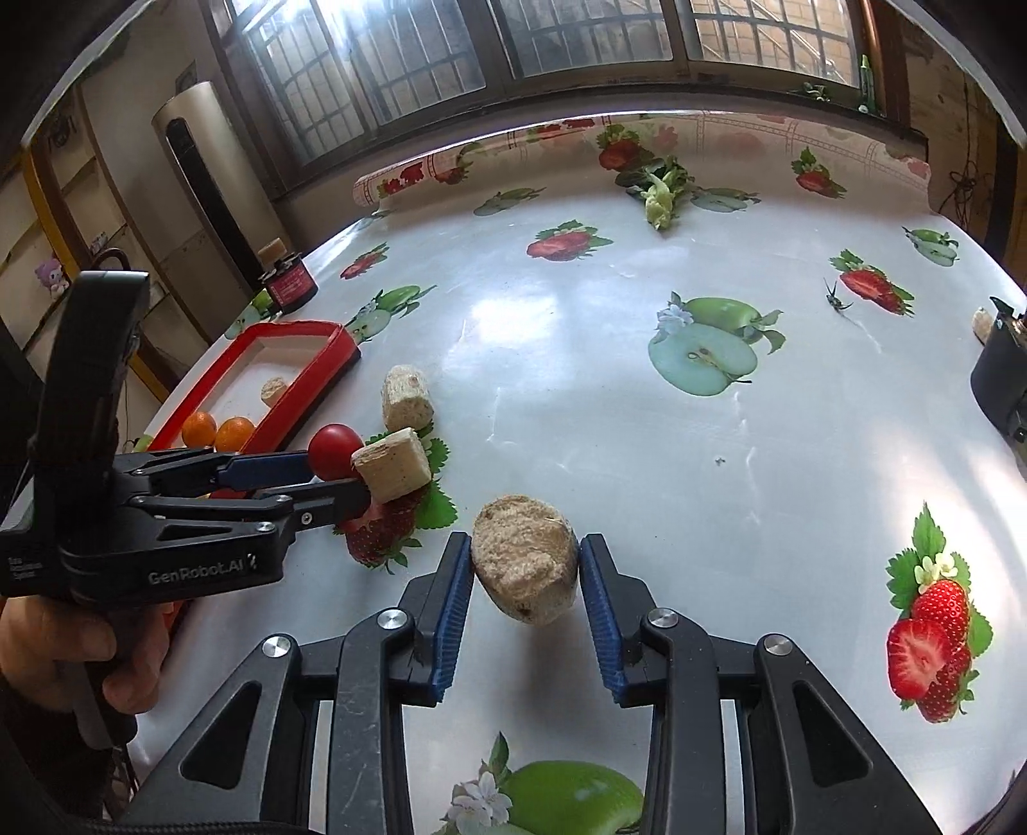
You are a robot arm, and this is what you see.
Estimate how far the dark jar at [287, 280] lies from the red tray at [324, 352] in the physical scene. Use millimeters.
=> 237 mm.
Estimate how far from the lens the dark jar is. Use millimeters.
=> 378 mm.
